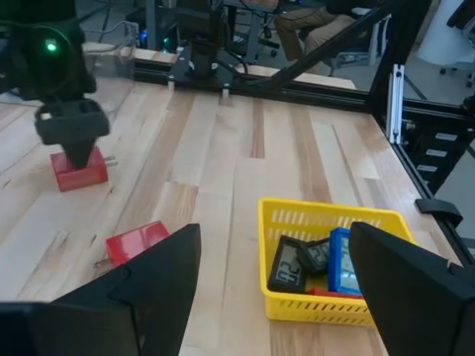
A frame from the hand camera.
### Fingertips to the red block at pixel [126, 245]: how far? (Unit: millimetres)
approx 231 mm

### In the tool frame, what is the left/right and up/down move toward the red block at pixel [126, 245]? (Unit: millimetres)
127 mm left, 103 mm down

